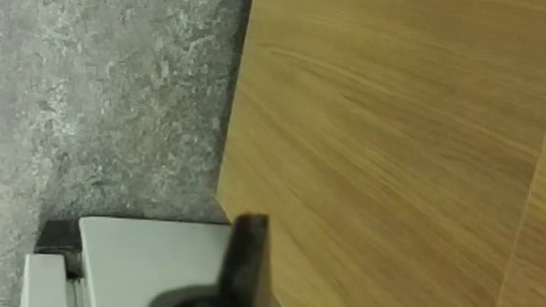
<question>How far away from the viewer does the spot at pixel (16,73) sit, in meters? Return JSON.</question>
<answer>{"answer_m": 0.860}</answer>
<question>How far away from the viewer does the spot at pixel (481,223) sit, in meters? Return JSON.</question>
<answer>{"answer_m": 0.349}</answer>
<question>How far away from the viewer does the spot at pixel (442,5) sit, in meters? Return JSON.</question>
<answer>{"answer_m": 0.402}</answer>
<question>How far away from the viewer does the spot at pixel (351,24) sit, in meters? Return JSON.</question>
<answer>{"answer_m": 0.523}</answer>
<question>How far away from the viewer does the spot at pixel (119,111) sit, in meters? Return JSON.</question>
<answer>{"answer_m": 0.903}</answer>
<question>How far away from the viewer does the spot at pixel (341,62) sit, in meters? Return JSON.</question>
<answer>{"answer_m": 0.533}</answer>
